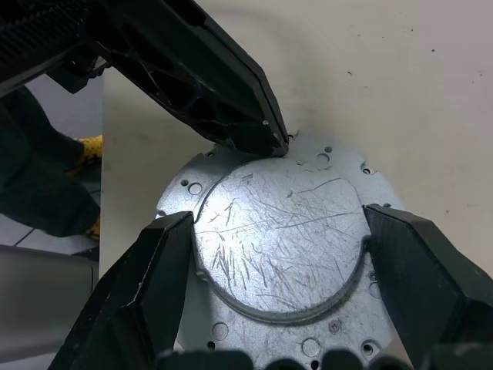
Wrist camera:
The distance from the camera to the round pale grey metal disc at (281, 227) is 10 cm.
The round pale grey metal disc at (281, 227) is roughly 5 cm across.
